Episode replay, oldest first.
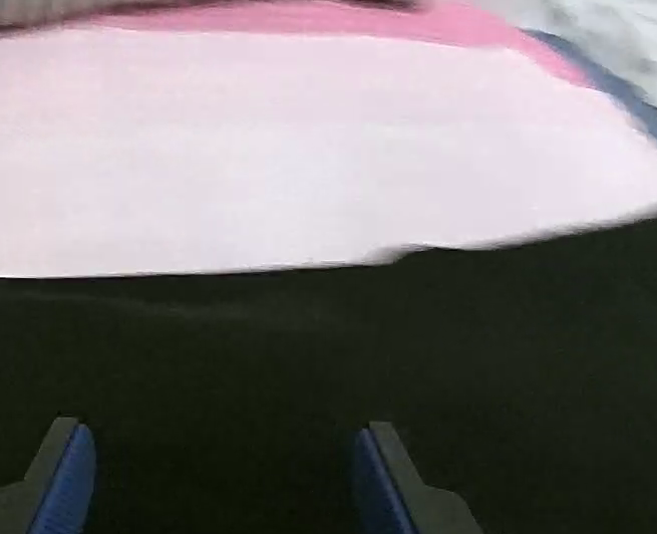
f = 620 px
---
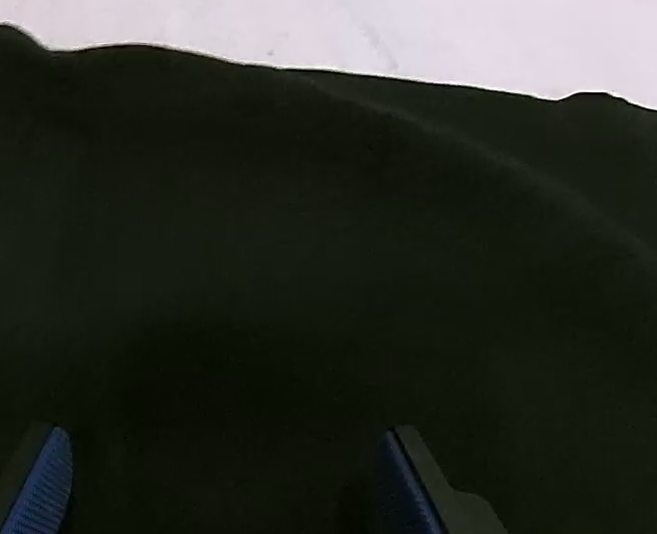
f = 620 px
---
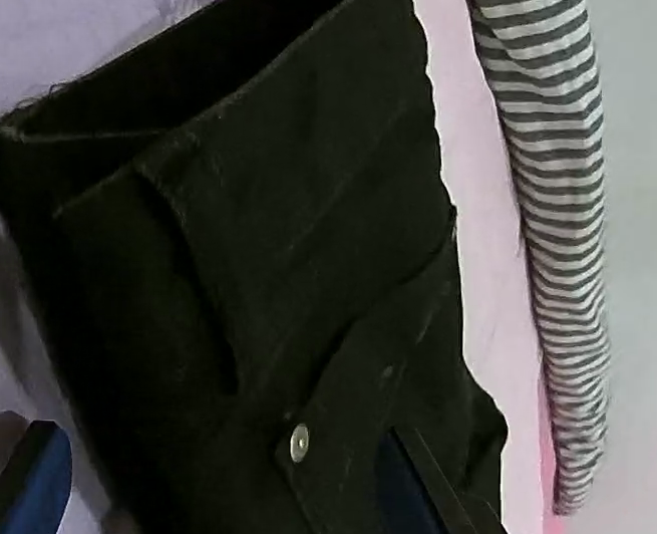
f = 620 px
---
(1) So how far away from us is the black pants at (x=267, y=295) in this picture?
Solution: about 0.134 meters
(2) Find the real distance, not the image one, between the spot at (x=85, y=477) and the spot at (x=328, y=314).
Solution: about 0.076 meters
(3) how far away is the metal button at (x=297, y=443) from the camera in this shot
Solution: about 0.160 meters
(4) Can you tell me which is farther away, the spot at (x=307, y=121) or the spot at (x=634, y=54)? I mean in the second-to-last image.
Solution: the spot at (x=634, y=54)
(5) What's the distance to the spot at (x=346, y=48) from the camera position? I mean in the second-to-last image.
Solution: about 0.230 meters
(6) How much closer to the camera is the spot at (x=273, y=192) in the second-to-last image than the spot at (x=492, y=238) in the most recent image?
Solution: 0.298 meters
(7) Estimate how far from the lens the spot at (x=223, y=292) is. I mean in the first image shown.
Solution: about 0.251 meters
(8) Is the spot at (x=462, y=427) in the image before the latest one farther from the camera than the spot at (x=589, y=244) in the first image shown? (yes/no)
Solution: no
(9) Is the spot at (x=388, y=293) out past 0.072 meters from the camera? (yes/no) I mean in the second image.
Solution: yes
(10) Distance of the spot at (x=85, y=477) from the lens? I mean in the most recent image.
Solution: about 0.125 meters
